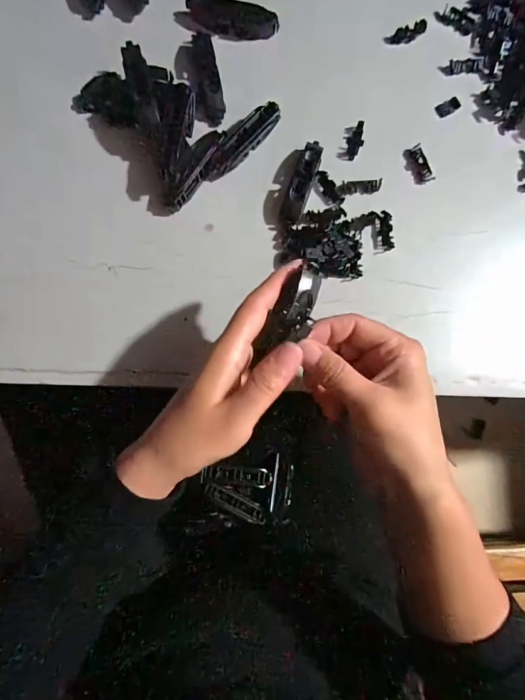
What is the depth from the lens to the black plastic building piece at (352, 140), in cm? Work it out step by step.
Edge pixels: (360, 120), (347, 161)
Real size parallel to the image plane ≈ 3.8 cm
Size in the image = √((360 − 347)² + (161 − 120)²) = 43 px
Focal length ≈ 370 px
Depth = focal length × real size ÷ size in the image = 370 × 3.8 ÷ 43 = 32.7 cm
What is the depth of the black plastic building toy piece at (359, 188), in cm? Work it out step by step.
Edge pixels: (336, 189), (381, 186)
Real size parallel to the image plane ≈ 3.9 cm
Size in the image = √((381 − 336)² + (189 − 186)²) = 45 px
Depth = focal length × real size ÷ size in the image = 370 × 3.9 ÷ 45 = 32.1 cm
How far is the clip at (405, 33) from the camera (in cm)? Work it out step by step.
Edge pixels: (384, 42), (427, 25)
Real size parallel to the image plane ≈ 4.3 cm
Size in the image = √((427 − 384)² + (42 − 25)²) = 46 px
Depth = focal length × real size ÷ size in the image = 370 × 4.3 ÷ 46 = 34.6 cm
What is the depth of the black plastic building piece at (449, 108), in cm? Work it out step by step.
Edge pixels: (436, 114), (459, 101)
Real size parallel to the image plane ≈ 2.4 cm
Size in the image = √((459 − 436)² + (114 − 101)²) = 26 px
Depth = focal length × real size ÷ size in the image = 370 × 2.4 ÷ 26 = 34.2 cm
